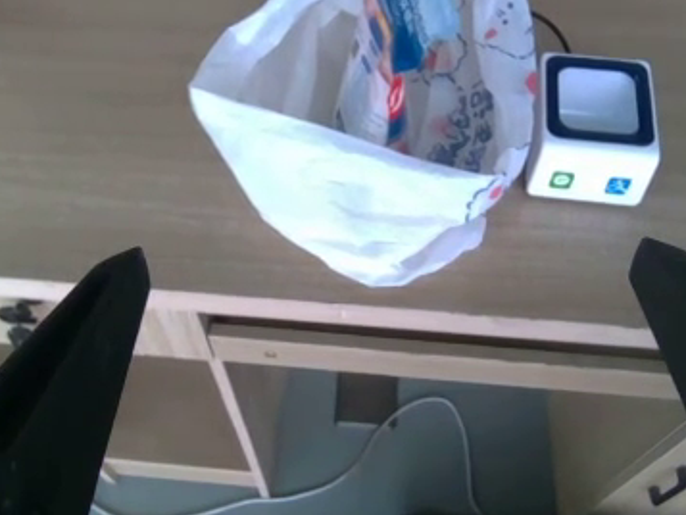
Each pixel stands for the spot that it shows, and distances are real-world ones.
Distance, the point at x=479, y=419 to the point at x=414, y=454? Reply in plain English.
Straight-line distance, the point at x=479, y=419 to the point at x=414, y=454: 14.3 centimeters.
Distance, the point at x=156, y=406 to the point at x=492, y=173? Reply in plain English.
Straight-line distance, the point at x=156, y=406 to the point at x=492, y=173: 78.9 centimeters.
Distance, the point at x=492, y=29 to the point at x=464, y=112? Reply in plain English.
Straight-line distance, the point at x=492, y=29 to the point at x=464, y=112: 7.3 centimeters.
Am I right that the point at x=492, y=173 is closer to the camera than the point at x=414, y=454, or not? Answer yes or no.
Yes.
